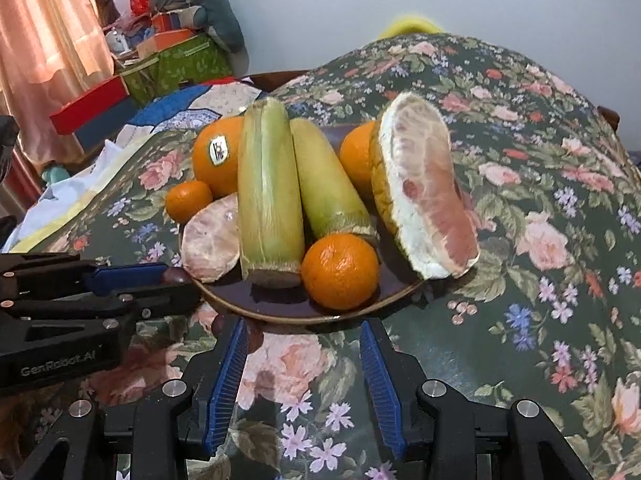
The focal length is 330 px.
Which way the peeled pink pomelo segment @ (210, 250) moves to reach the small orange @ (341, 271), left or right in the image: right.
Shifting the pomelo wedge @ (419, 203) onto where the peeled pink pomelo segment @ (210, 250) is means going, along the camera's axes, 11.0 cm to the left, 2.3 cm down and 3.4 cm forward.
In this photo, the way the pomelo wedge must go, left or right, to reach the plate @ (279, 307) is left.
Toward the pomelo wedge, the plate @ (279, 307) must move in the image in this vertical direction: up.
